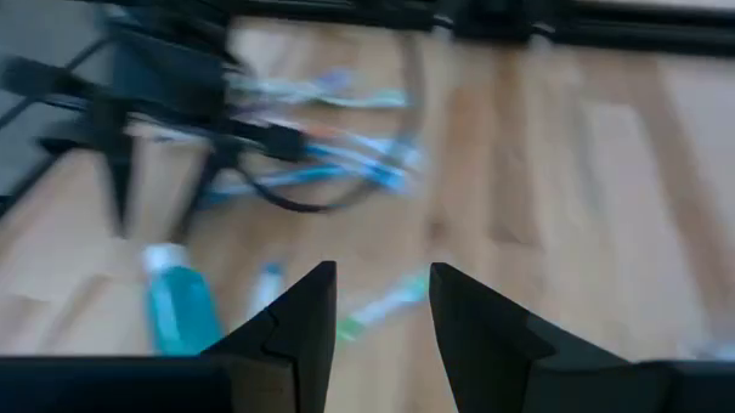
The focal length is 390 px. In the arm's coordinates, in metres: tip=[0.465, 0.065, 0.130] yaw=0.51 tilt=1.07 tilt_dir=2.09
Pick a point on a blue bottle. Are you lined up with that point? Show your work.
Blue bottle: at (182, 310)
Where the gripper would land if lowered straight down: (372, 410)
Offset right in the image ≈ -0.113 m
Offset up in the image ≈ 0.052 m
Image right, in the arm's axes = (cos(yaw), sin(yaw)) = (cos(0.51), sin(0.51)) = (0.873, 0.488)
Image up, in the arm's axes = (-sin(yaw), cos(yaw)) = (-0.488, 0.873)
Move = offset right × image right + offset up × image up = -0.113 × (0.873, 0.488) + 0.052 × (-0.488, 0.873) = (-0.124, -0.010) m
New position = tip + move = (0.465, 0.065) + (-0.124, -0.010) = (0.341, 0.055) m
Length of the move = √((-0.124)² + (-0.010)²) = 0.124 m
Lined up (within 0.02 m)? 0.124 ≥ 0.02, so no
